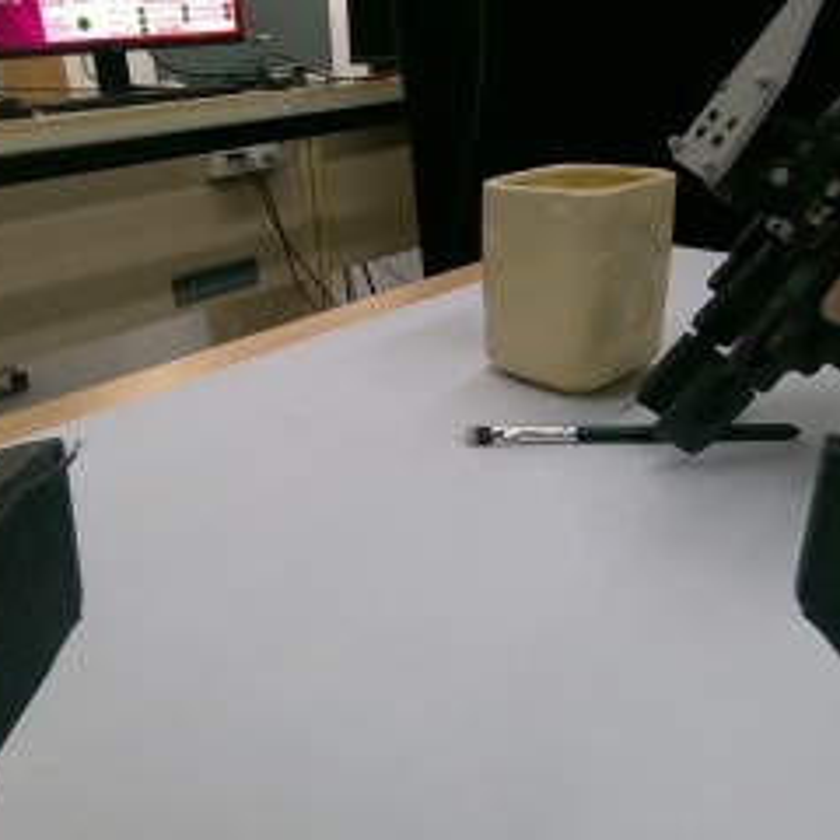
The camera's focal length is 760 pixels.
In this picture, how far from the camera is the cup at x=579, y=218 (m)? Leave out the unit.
0.367
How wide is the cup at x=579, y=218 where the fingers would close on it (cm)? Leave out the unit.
9.6
